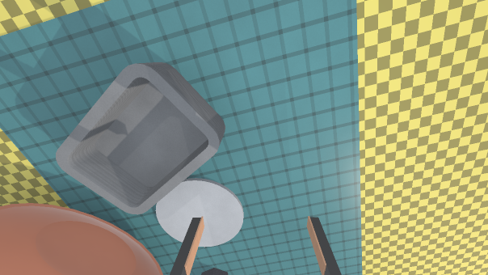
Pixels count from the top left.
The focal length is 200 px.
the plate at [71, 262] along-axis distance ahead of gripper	5.2 centimeters.
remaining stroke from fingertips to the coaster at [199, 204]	5.1 centimeters.
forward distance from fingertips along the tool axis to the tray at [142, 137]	5.0 centimeters.
